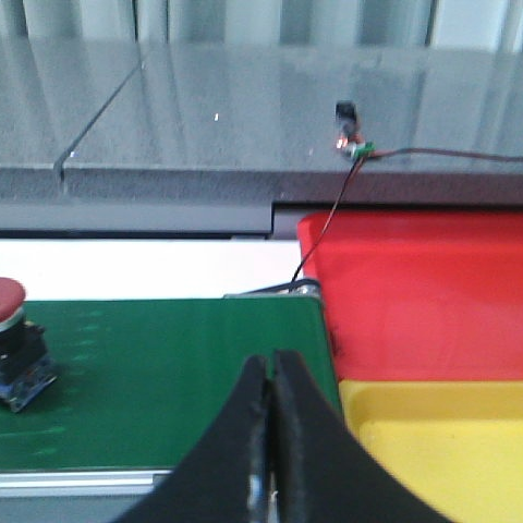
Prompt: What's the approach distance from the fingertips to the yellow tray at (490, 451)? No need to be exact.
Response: 0.21 metres

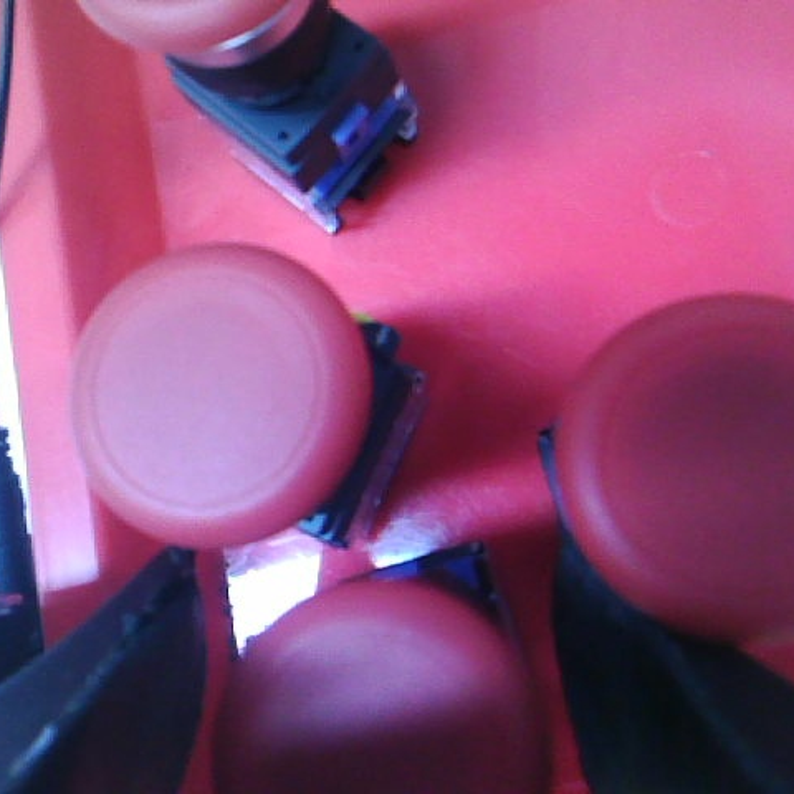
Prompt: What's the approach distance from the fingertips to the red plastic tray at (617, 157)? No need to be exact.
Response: 0.08 metres

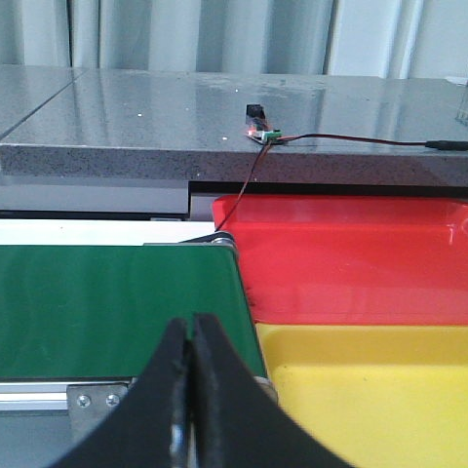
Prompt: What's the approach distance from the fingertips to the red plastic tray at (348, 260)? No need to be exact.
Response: 0.38 metres

